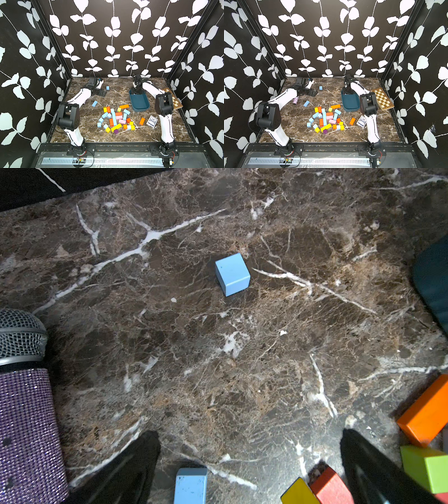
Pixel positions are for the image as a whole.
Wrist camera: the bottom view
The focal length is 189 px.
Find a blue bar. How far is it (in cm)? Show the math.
Pixel: (190, 487)
Edges: (175, 484), (206, 486)
Size in the image = √((206 − 175)² + (486 − 484)²) = 31 px
Actual size ≈ 2.9 cm
Distance = focal length × actual size ÷ size in the image = 189 × 2.9 ÷ 31 = 17.7 cm
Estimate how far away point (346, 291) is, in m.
0.25
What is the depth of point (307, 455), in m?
0.20
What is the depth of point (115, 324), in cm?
21.2
